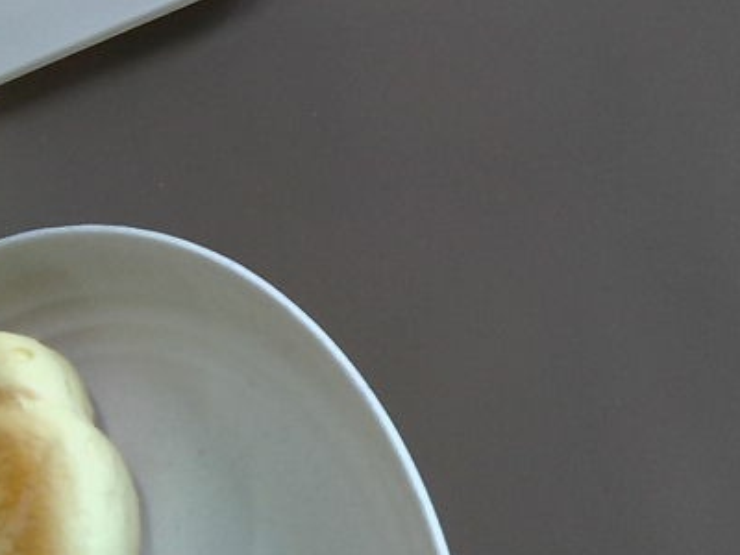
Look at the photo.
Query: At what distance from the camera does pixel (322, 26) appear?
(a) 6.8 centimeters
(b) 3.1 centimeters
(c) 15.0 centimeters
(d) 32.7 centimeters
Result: (d)
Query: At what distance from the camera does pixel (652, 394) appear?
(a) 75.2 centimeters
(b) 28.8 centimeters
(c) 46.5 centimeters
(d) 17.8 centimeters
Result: (b)
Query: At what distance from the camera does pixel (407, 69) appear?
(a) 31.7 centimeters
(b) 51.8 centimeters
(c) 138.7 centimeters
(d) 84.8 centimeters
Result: (a)
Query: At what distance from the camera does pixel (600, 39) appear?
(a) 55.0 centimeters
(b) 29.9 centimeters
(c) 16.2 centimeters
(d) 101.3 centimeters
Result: (b)
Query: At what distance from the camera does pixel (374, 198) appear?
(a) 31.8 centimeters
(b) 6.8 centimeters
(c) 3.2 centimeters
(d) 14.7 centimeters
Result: (a)
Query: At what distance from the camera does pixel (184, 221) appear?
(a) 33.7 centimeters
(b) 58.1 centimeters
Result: (a)
